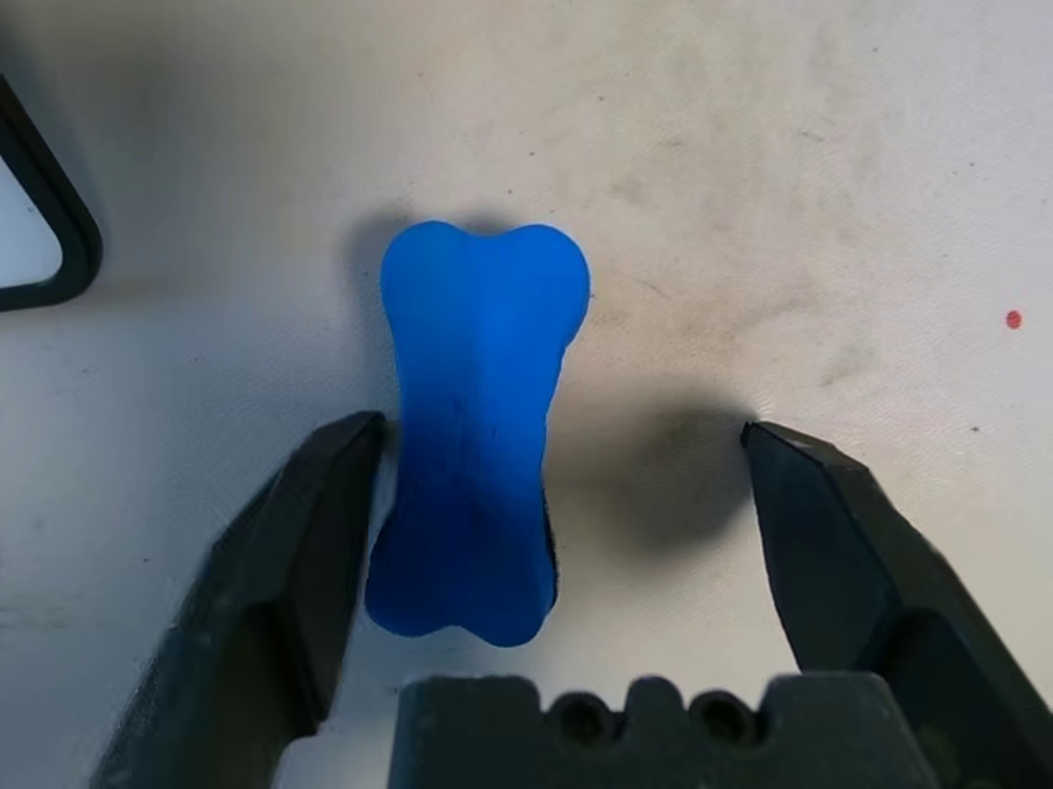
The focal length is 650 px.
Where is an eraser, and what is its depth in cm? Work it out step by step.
Position in the image: (476, 431)
Edge pixels: (469, 630), (487, 236)
Size in pixels = sqrt((487 - 469)^2 + (630 - 236)^2) = 394 px
Real size ≈ 6.5 cm
Depth = focal length * real size / size in pixels = 650 * 6.5 / 394 = 10.7 cm
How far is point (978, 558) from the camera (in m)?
0.125
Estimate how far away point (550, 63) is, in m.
0.110
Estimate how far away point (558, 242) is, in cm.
10.3
